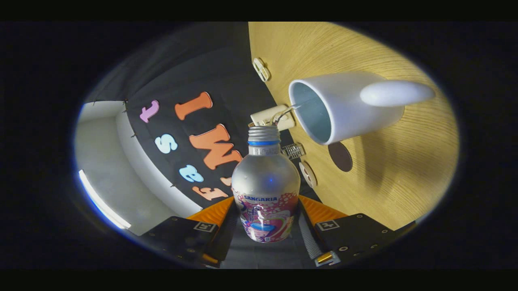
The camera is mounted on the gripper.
The real width of the bottle is roughly 6 centimetres.
Looking through the camera, the bottle is about 10 centimetres away.
